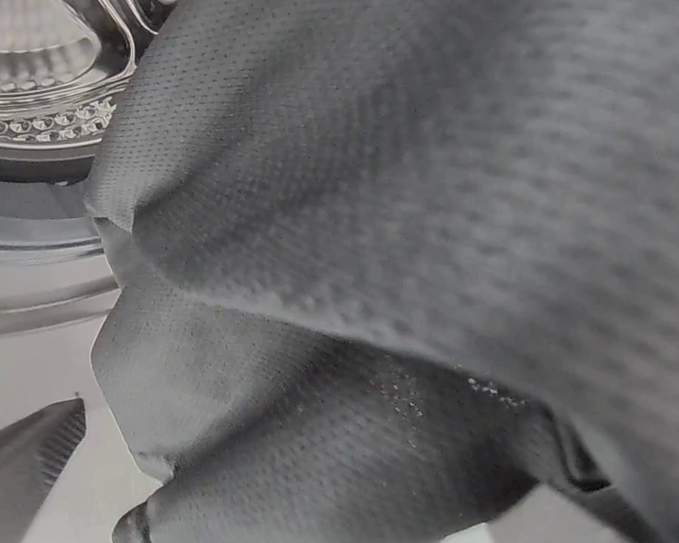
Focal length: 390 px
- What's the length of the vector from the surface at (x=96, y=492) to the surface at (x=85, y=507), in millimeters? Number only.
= 21
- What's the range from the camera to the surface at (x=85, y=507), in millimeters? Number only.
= 309
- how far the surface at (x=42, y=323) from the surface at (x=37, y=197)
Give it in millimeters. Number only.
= 86
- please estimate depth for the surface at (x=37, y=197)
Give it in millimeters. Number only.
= 162
